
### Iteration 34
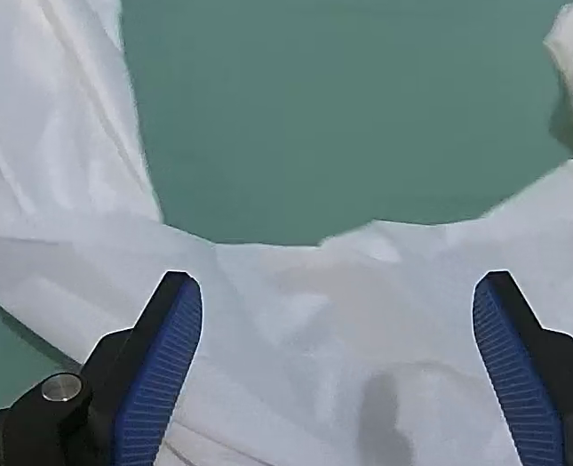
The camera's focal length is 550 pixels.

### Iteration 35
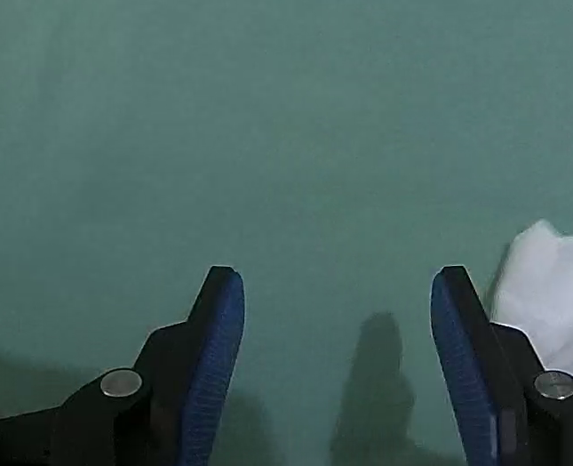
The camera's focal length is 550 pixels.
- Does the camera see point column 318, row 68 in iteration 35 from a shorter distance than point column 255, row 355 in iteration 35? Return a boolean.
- false
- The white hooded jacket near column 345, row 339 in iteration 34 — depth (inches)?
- Depth: 6.7 in.
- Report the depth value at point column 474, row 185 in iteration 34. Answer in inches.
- Approximately 8.8 in.
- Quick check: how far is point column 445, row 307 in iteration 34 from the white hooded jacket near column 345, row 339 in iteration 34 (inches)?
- The distance is about 1.5 in.
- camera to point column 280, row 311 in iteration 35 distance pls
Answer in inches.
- The camera is 5.8 in from point column 280, row 311 in iteration 35.
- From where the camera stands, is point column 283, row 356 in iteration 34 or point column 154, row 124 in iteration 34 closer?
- Closer: point column 283, row 356 in iteration 34
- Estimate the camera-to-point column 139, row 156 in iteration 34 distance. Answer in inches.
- 7.7 in or so.
